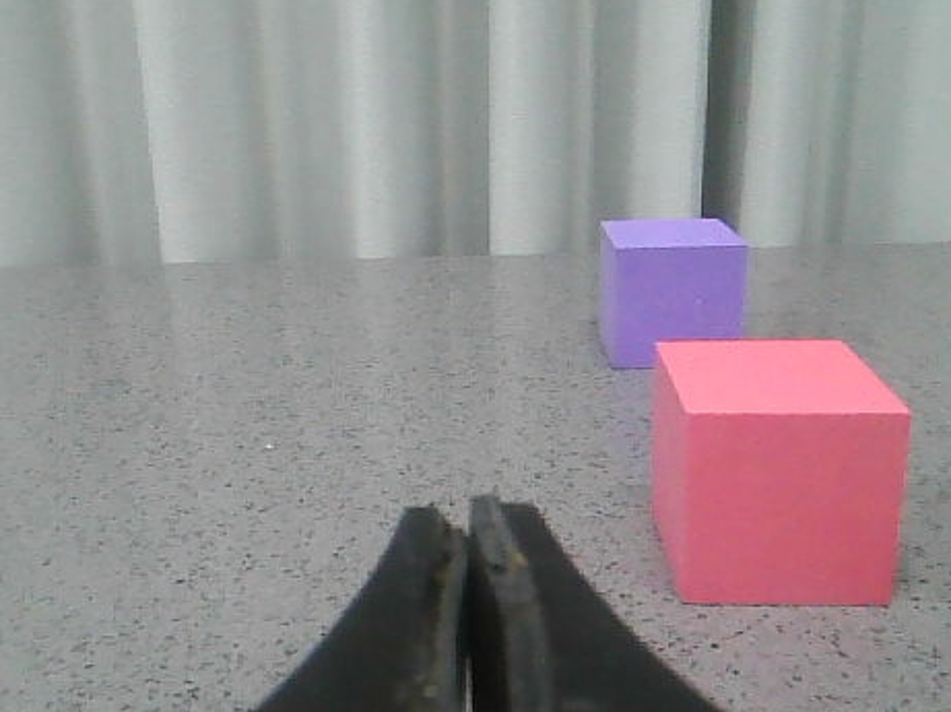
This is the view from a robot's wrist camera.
Operator: Does the red-pink cube at column 780, row 434 surpass 4 centimeters in width?
[A] No
[B] Yes
Robot: [B] Yes
Operator: Which one is more in the foreground, the red-pink cube at column 780, row 434 or the purple cube at column 671, row 273?
[A] the red-pink cube
[B] the purple cube
Robot: [A] the red-pink cube
Operator: Based on this photo, what's the distance between the red-pink cube at column 780, row 434 and the purple cube at column 671, row 273?
[A] 32.5 centimeters
[B] 20.0 centimeters
[C] 52.9 centimeters
Robot: [B] 20.0 centimeters
